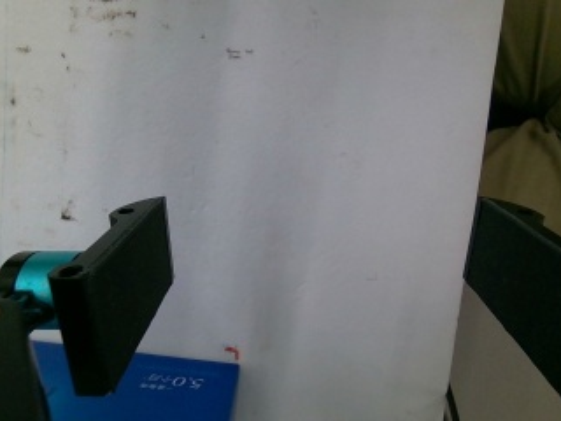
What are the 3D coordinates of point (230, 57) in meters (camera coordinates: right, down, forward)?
(-0.030, -0.092, 0.227)

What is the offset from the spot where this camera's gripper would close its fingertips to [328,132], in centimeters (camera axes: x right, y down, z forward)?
(1.8, -5.4, 11.9)

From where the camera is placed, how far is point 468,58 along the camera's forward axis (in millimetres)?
229

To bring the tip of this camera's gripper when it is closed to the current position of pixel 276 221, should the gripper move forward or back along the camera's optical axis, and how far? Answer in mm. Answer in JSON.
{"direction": "forward", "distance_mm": 123}

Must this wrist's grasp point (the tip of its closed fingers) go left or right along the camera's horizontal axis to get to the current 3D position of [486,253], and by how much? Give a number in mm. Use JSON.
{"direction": "right", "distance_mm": 44}

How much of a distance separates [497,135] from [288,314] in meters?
0.322

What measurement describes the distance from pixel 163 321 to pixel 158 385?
0.122 feet

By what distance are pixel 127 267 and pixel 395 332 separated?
0.203 meters

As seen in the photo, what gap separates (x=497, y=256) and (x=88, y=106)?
8.99 inches

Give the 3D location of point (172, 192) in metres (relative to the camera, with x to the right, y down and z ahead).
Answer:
(-0.066, -0.011, 0.233)

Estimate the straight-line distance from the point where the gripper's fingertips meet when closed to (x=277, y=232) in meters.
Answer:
0.124

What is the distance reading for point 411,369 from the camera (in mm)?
243

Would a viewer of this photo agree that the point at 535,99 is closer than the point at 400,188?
No

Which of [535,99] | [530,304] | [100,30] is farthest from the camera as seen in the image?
[535,99]

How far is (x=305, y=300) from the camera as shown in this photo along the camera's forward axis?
0.239 metres

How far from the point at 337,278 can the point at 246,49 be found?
15.0cm

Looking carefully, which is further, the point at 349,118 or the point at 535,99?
the point at 535,99

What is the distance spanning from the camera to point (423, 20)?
0.744 ft

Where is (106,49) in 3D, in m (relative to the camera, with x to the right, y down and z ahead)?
(-0.104, -0.096, 0.225)

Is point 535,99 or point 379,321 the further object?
point 535,99

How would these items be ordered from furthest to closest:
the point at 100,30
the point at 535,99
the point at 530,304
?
1. the point at 535,99
2. the point at 100,30
3. the point at 530,304

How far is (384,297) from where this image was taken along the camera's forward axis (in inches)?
9.43

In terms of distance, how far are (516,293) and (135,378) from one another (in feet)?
0.684

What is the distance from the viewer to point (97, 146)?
0.230m

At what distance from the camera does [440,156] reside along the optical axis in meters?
0.233

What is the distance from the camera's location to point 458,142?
0.763 feet

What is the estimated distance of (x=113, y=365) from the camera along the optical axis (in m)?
0.075
